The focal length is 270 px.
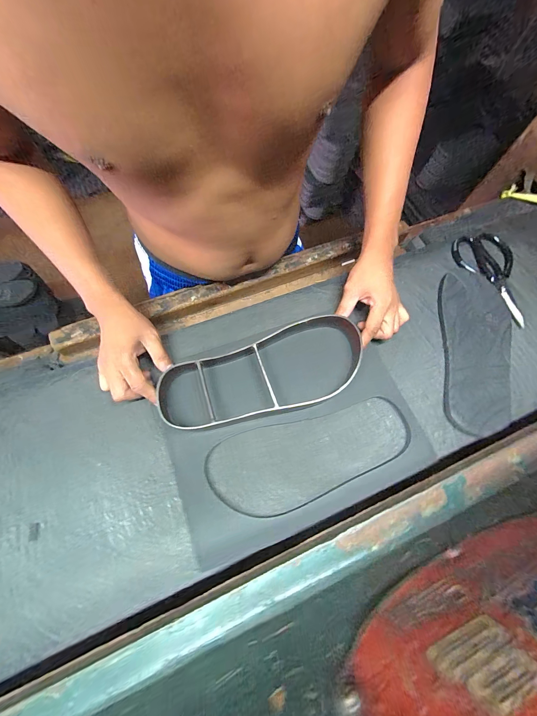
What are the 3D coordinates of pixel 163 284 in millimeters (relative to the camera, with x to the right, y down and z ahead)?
(-193, -136, 496)

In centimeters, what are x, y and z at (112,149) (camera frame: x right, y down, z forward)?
(-12.6, -16.8, 21.6)

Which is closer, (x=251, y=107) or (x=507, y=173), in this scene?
(x=251, y=107)

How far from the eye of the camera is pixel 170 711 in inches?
6.98

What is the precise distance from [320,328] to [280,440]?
175 mm

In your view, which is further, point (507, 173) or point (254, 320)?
point (507, 173)

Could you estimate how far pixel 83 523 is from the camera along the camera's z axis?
0.333 meters

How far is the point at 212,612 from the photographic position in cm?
23.3

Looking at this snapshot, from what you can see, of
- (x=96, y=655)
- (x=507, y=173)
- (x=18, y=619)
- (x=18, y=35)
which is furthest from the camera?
(x=507, y=173)

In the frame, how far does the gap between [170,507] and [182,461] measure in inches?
2.24

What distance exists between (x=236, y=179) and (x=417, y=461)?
411 mm

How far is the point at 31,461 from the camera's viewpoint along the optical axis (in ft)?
1.163

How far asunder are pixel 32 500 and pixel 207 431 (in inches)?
9.08

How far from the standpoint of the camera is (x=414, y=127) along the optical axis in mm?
360

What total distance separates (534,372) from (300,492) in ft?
1.361

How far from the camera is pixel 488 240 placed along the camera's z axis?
506 mm

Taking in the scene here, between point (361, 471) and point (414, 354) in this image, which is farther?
point (414, 354)

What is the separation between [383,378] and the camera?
414 millimetres

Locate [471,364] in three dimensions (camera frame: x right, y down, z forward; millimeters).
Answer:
(314, 10, 415)

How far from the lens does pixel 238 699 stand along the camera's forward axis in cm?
16.4

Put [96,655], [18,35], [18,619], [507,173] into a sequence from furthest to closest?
[507,173] > [18,619] > [96,655] > [18,35]

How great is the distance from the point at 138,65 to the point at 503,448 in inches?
18.36

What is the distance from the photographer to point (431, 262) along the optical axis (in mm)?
506
